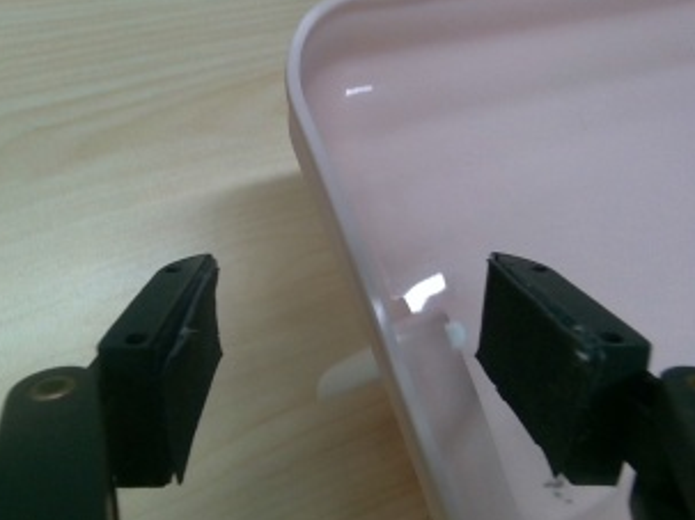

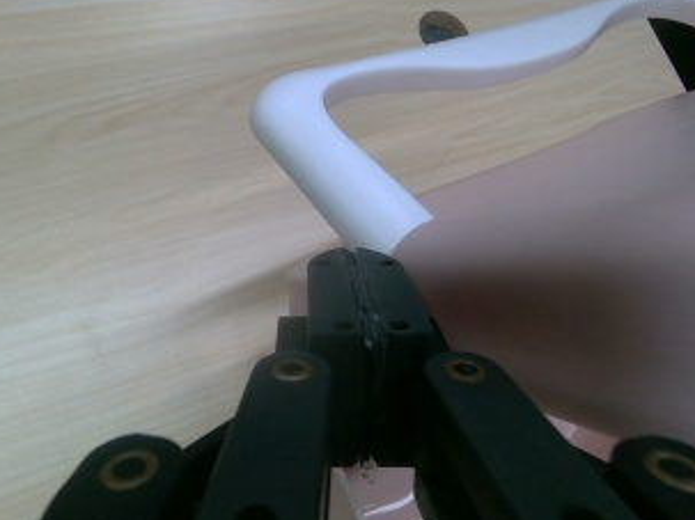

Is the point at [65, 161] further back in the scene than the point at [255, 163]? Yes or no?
No.

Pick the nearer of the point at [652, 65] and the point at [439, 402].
The point at [439, 402].

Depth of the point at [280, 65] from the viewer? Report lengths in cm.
36.6cm.

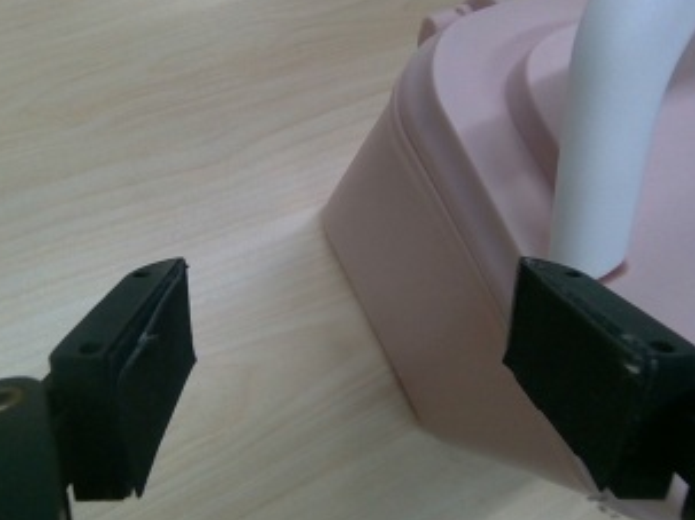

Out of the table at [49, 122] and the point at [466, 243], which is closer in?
The point at [466, 243].

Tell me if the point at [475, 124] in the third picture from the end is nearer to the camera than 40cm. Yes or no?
Yes.

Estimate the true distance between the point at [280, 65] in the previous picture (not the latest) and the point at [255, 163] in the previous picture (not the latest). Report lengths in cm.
8.4cm.

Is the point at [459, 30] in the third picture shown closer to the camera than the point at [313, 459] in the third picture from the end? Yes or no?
Yes.

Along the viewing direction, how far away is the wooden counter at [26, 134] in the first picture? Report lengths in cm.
17.3cm.

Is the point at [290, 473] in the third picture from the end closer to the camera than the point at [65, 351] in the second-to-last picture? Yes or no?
Yes.

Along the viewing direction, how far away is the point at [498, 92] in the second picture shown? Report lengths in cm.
43.4cm.

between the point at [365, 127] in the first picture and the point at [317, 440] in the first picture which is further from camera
The point at [317, 440] in the first picture.

